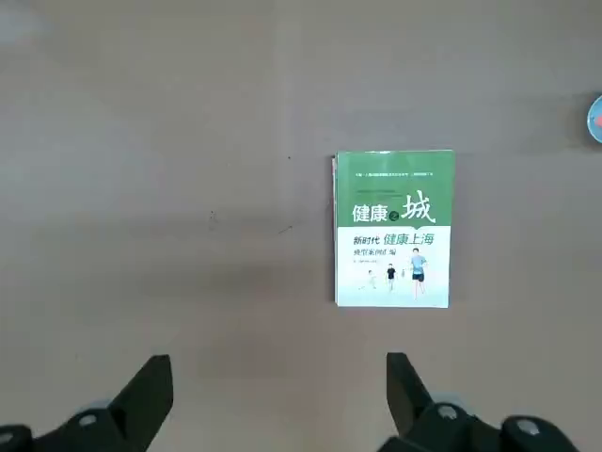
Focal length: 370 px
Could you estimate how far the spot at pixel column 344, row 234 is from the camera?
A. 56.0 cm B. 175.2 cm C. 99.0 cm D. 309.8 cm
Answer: A. 56.0 cm
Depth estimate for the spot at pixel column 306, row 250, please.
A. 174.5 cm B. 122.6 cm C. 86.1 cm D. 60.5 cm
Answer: D. 60.5 cm
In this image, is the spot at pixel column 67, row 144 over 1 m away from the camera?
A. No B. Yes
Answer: A. No
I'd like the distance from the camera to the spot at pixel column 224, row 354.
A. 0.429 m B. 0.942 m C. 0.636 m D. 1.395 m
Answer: C. 0.636 m
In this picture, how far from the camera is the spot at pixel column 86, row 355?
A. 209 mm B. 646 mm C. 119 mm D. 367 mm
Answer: B. 646 mm
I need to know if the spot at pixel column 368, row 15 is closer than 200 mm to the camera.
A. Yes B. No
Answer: B. No
